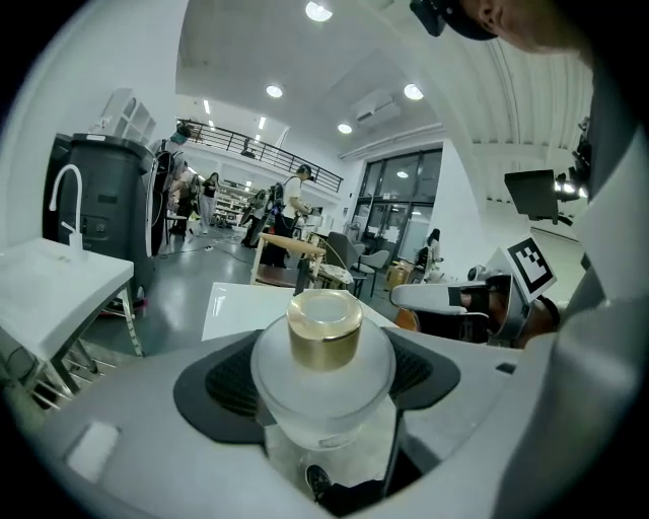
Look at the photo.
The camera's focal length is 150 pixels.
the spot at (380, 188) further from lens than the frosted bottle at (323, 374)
yes
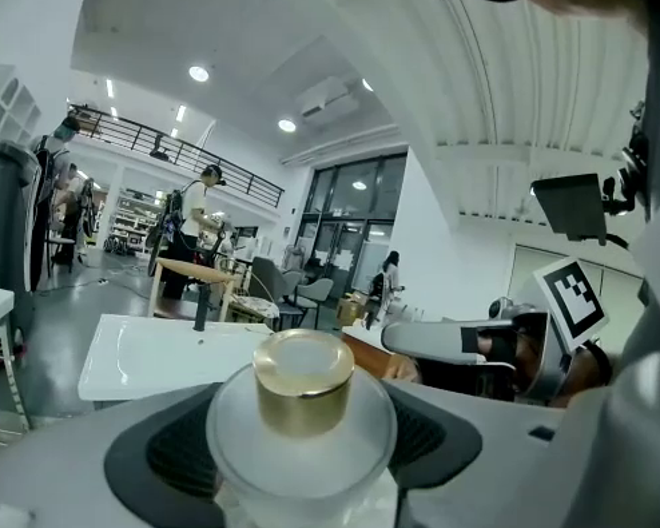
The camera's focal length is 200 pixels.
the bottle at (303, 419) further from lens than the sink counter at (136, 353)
no
